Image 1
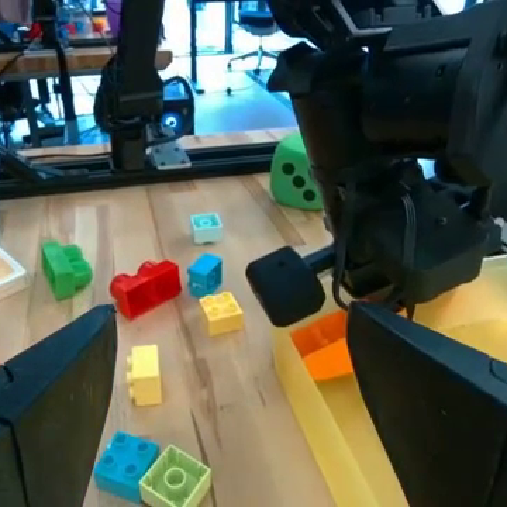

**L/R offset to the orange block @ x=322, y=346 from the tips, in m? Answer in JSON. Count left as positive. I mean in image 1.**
{"left_m": -0.083}

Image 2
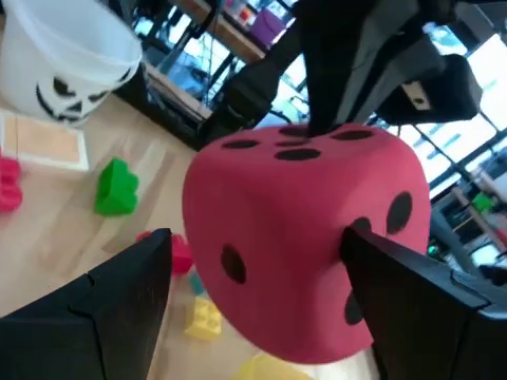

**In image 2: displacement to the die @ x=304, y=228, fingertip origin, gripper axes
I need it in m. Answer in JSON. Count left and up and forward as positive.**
{"left_m": -0.011, "up_m": 0.006, "forward_m": 0.001}

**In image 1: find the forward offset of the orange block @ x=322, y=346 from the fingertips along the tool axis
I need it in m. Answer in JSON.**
{"answer_m": 0.208}

